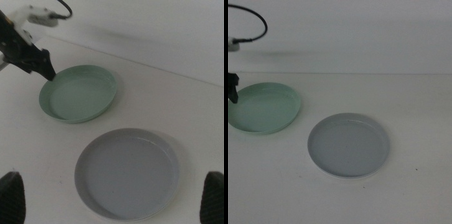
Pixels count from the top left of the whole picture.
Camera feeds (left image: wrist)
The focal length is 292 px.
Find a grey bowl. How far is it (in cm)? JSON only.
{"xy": [127, 174], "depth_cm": 52.2}
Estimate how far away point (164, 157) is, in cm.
53.4
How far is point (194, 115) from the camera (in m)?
0.595
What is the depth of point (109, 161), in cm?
54.7
